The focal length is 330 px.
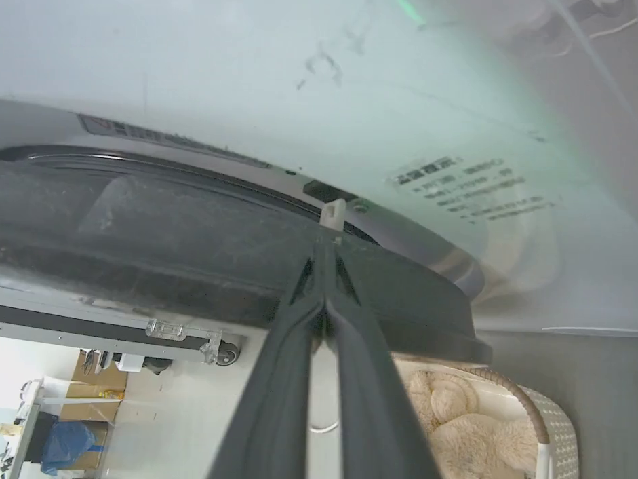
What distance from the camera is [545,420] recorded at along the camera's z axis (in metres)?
0.342

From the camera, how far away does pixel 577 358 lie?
44.4 centimetres

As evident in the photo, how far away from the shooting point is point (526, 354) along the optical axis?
495 millimetres

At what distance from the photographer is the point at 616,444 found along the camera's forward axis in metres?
0.388

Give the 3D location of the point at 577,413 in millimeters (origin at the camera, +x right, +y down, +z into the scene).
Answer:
(337, 227, 426)

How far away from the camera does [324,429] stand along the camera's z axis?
81.2cm

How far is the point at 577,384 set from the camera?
43.6cm

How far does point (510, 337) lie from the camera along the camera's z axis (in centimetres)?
51.8

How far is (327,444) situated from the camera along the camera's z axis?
786 mm

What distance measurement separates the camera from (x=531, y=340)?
49.2 cm
